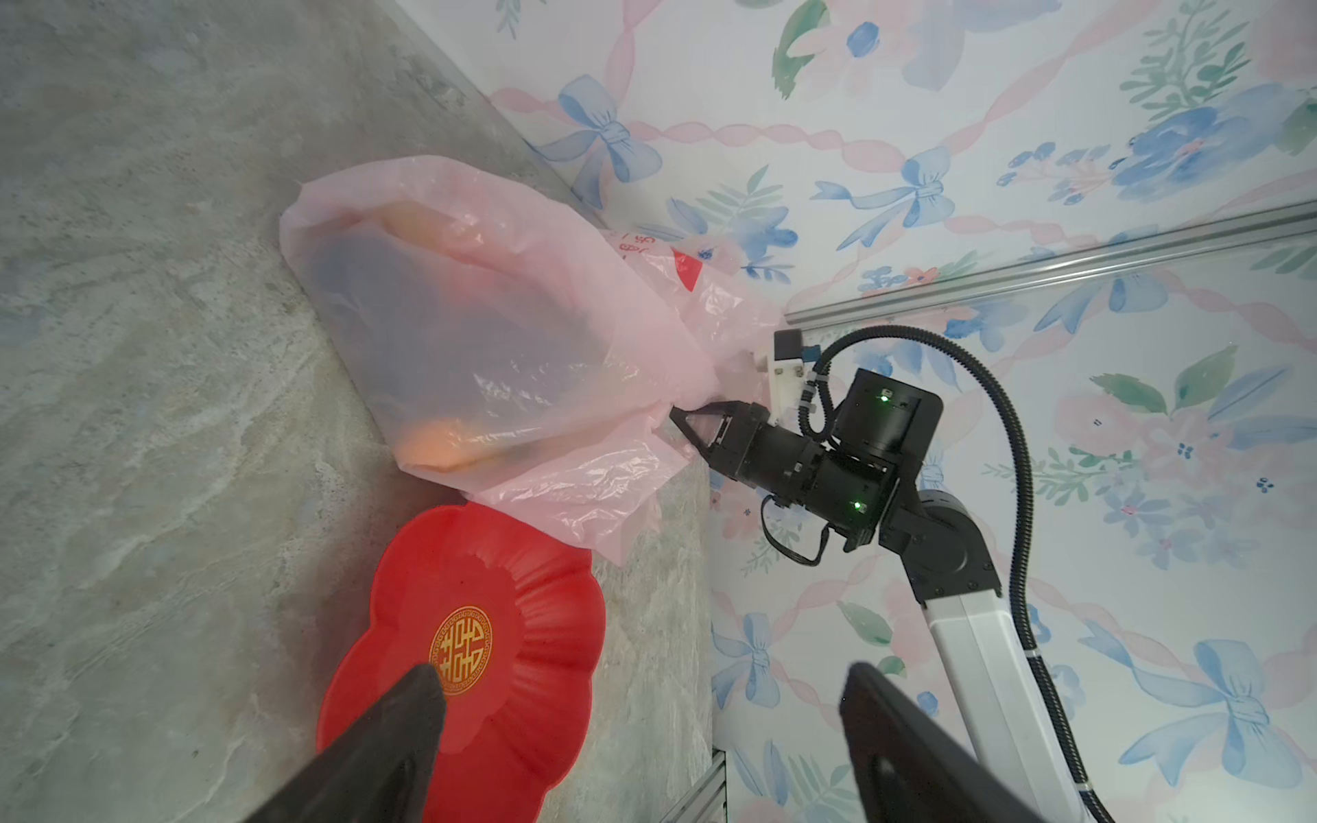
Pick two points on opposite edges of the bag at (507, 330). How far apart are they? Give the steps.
Actual size: about 19.3 cm
Opposite edges: (440, 482), (564, 205)
Size in the image = sqrt((564 - 440)^2 + (482 - 205)^2) = 303 px
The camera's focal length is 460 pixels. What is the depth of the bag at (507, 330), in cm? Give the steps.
Depth = focal length * actual size / size in the image = 460 * 19.3 / 303 = 29.3 cm
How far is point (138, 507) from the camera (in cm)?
21.9
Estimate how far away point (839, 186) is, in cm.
58.9
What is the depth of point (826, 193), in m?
0.60
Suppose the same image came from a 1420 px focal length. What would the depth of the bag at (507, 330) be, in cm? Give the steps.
Depth = focal length * actual size / size in the image = 1420 * 19.3 / 303 = 90.4 cm
